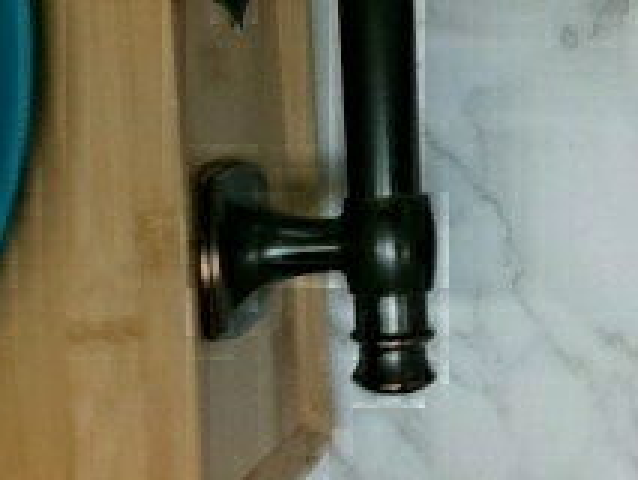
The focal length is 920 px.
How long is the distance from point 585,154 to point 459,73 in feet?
0.172

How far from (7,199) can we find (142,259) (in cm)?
3.7

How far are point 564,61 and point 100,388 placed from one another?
0.193 metres

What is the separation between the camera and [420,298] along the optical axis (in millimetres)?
260

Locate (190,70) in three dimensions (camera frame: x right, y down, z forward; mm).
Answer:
(-36, -47, 253)

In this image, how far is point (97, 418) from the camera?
24.5 cm

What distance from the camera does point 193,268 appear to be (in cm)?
23.8

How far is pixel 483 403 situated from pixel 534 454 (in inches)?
1.00

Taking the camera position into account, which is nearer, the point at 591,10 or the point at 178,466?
the point at 178,466

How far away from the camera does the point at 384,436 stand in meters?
0.361

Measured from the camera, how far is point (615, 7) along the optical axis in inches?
12.50

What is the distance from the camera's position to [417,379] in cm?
26.3

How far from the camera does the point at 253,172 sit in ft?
0.918

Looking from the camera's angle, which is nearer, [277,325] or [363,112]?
[363,112]

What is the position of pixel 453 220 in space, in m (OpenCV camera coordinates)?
(0.050, -0.007, 0.343)

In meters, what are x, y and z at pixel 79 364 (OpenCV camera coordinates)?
(-0.064, 0.033, 0.244)

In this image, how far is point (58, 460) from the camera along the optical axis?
9.87 inches

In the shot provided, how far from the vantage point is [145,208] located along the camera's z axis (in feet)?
0.766

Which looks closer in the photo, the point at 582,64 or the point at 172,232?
the point at 172,232

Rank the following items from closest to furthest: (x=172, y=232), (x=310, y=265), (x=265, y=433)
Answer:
(x=172, y=232) → (x=310, y=265) → (x=265, y=433)

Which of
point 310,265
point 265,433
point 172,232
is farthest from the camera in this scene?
point 265,433

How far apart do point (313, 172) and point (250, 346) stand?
0.080 m

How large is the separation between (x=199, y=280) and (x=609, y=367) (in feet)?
0.540
